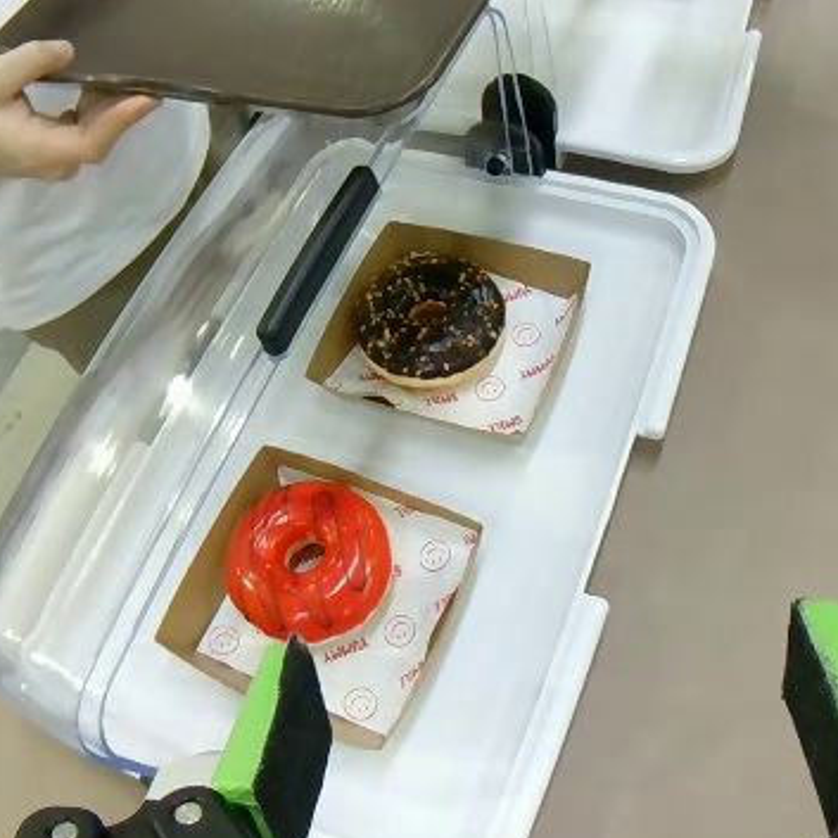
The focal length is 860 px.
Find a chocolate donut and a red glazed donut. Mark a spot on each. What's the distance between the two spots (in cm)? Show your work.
Chocolate donut: at (433, 312), depth ≈ 52.5 cm
Red glazed donut: at (326, 601), depth ≈ 43.0 cm
Gap across the image ≈ 16.5 cm
Depth gap = 52.5 - 43.0 = 9.5 cm
Straight-line distance = √(gap across the image² + depth gap²) = √(16.5² + 9.5²) = 19.0 cm
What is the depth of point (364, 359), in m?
0.518
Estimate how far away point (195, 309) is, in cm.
34.3
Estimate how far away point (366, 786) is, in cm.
40.6
